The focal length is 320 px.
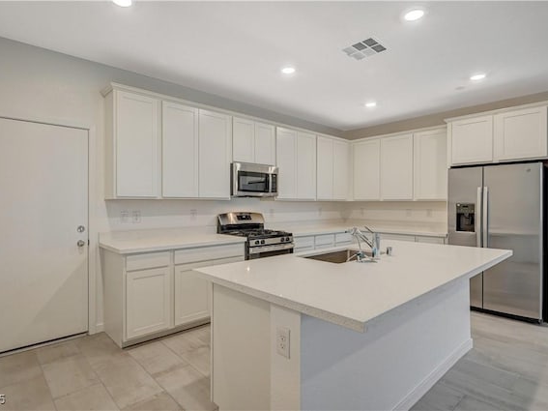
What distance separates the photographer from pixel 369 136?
583 cm

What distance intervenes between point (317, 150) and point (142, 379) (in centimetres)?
396

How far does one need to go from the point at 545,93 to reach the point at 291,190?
3.39m

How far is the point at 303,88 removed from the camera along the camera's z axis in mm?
3927

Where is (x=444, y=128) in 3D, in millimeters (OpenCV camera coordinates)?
(2411, -1100, 4645)

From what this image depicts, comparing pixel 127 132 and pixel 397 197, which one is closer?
pixel 127 132

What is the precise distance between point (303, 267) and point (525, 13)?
2.46 m

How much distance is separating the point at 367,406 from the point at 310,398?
54 centimetres

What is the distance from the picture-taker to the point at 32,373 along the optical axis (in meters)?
2.34

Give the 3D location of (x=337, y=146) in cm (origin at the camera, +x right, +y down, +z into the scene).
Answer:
(109, -102, 554)

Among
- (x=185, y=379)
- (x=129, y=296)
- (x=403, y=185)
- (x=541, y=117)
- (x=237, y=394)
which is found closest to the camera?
(x=237, y=394)

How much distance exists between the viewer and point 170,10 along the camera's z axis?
2304 mm

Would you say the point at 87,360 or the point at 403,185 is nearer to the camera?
the point at 87,360

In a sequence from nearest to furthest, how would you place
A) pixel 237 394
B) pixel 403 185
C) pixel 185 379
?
pixel 237 394 → pixel 185 379 → pixel 403 185

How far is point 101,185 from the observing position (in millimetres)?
3172

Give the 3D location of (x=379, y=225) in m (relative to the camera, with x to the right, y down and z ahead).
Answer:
(1.83, 0.35, 5.66)

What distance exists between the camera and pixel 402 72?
3430 mm

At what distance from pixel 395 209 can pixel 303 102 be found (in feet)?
8.09

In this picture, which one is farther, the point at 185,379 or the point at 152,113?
the point at 152,113

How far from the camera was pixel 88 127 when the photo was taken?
3.08 m

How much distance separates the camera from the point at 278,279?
5.57ft

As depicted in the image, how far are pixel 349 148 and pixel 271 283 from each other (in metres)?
4.62

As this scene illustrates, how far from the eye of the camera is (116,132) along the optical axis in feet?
9.80
